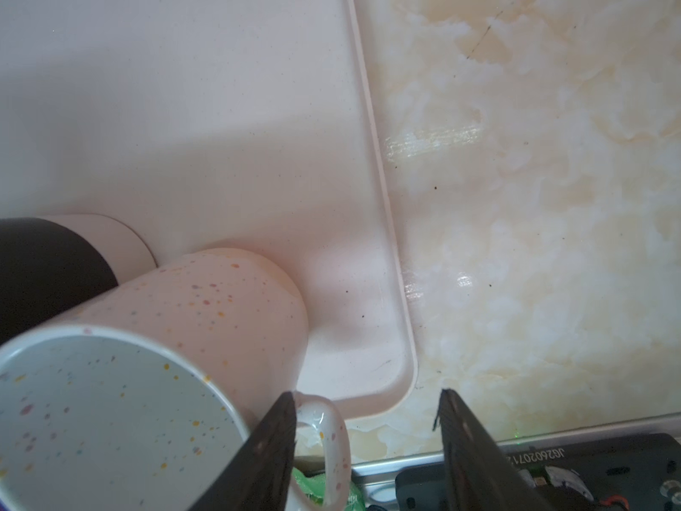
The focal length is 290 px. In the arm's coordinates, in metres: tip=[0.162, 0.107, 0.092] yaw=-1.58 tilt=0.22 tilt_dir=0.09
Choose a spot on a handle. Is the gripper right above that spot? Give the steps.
Handle: pixel (321, 409)
Spot straight below the gripper: (369, 300)
Error right in the picture: about -0.017 m
Error up in the picture: about -0.007 m
Picture right, in the arm's axes = (cos(yaw), sin(yaw)) = (cos(-1.58), sin(-1.58)) = (-0.009, -1.000)
Picture up, in the arm's axes = (-sin(yaw), cos(yaw)) = (1.000, -0.009)
Move = error right * picture right + error up * picture up = -0.017 * (-0.009, -1.000) + (-0.007) * (1.000, -0.009) = (-0.007, 0.017) m
New position = tip + move = (0.162, 0.107) + (-0.007, 0.017) = (0.155, 0.124) m
Length of the move = sqrt((-0.007)^2 + 0.017^2) = 0.018 m
Lined up (within 0.02 m)? 0.018 < 0.02, so yes
